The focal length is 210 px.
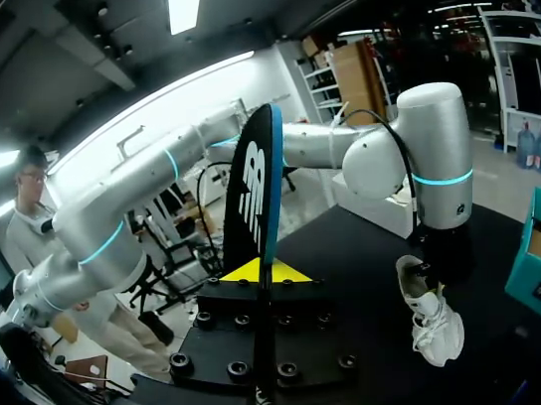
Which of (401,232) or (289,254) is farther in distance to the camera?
(289,254)

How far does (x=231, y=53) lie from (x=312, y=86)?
2226mm

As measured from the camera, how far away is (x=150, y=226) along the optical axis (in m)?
2.034

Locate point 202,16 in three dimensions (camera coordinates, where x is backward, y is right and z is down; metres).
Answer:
(-2.615, -1.278, -3.445)

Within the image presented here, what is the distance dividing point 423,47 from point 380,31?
1.508 meters

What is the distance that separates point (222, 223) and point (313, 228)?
2377 mm

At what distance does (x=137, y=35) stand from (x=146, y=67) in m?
1.546

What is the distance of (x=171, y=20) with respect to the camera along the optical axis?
1.269 meters

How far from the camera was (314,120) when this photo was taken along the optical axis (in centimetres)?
508.5

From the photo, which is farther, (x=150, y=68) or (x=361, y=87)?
(x=150, y=68)

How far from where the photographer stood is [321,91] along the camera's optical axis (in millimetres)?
4810

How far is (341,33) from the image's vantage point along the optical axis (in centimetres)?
366.6

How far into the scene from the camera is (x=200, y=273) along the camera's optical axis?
72.95 inches

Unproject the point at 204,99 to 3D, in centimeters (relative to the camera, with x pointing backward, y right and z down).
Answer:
(-420.8, -150.9, -231.6)

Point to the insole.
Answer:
(255, 190)

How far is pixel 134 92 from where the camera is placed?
11.818ft

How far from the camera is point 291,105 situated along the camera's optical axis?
4.845m

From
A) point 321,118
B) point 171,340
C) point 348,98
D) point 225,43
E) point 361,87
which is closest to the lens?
point 171,340
